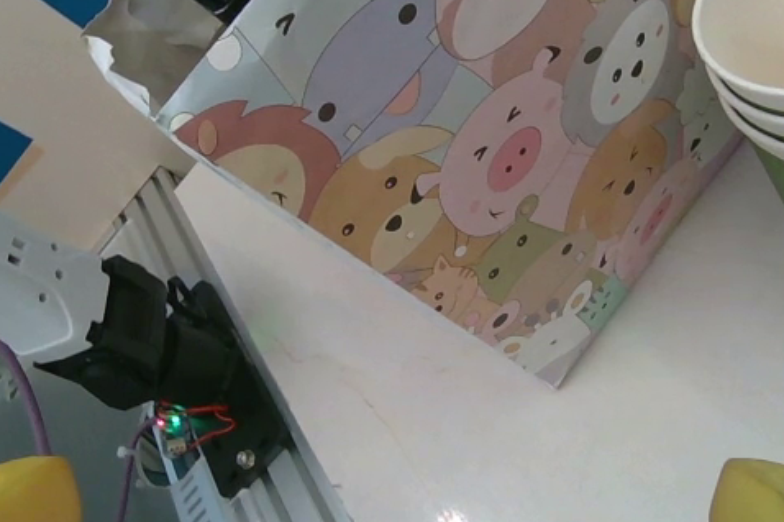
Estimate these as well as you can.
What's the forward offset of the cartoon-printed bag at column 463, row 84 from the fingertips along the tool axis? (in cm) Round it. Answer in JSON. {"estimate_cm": 14}
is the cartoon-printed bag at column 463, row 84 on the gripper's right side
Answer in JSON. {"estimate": true}
